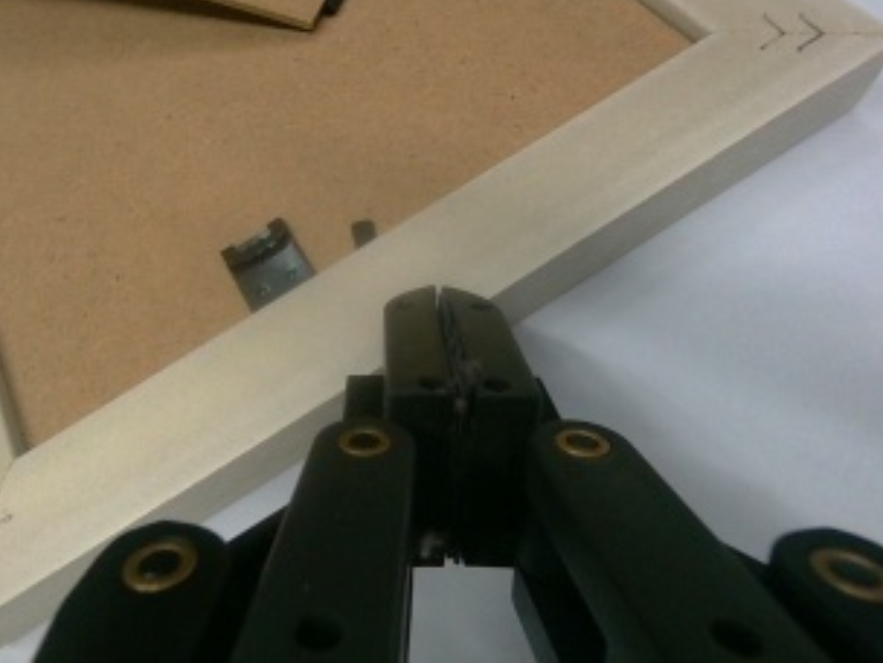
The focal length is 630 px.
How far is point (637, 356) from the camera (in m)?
0.118
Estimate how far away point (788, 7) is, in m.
0.126
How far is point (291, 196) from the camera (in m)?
0.148
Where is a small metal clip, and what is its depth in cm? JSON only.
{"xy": [268, 263], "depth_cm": 13.6}
